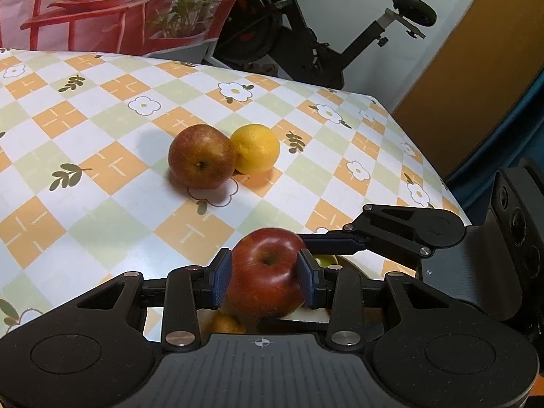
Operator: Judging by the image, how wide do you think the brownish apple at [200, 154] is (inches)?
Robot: 2.5 inches
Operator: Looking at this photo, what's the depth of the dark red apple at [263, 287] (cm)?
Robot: 14.9 centimetres
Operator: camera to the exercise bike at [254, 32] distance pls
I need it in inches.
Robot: 48.8 inches
